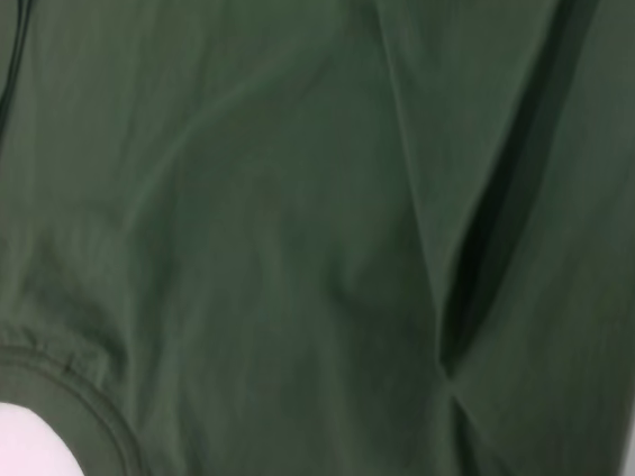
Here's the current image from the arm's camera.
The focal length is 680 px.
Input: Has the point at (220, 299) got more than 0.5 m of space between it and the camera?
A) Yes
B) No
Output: B) No
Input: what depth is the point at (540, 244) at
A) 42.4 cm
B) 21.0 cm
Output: B) 21.0 cm
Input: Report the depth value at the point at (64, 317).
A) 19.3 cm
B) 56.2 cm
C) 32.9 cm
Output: C) 32.9 cm
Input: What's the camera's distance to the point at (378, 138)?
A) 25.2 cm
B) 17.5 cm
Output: A) 25.2 cm
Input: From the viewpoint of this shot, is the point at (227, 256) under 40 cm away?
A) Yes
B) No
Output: A) Yes
